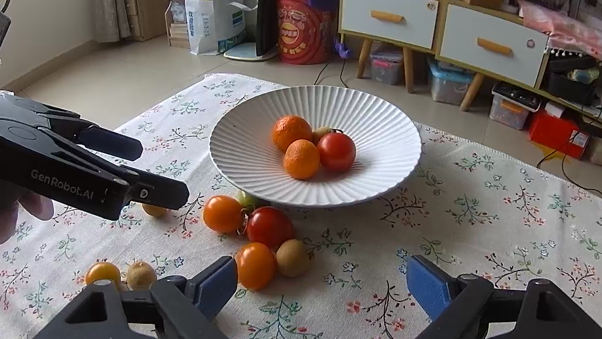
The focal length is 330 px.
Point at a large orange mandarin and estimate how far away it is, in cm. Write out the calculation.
Location: (291, 127)
Opposite edges: (271, 139), (308, 123)
Size in pixels = √((308 - 271)² + (139 - 123)²) = 40 px
Actual size ≈ 4.0 cm
Distance = focal length × actual size / size in pixels = 330 × 4.0 / 40 = 33.0 cm
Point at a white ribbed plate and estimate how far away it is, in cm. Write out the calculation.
Location: (387, 140)
Opposite edges: (209, 146), (421, 146)
Size in pixels = 421 - 209 = 212 px
Actual size ≈ 20.2 cm
Distance = focal length × actual size / size in pixels = 330 × 20.2 / 212 = 31.4 cm
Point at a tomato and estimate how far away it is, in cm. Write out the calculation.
Location: (269, 226)
Opposite edges: (248, 219), (294, 235)
Size in pixels = √((294 - 248)² + (235 - 219)²) = 49 px
Actual size ≈ 3.8 cm
Distance = focal length × actual size / size in pixels = 330 × 3.8 / 49 = 25.6 cm
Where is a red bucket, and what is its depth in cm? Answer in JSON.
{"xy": [303, 28], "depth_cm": 128.9}
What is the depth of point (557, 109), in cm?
91.5
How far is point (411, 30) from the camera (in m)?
1.037
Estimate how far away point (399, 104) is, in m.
1.149
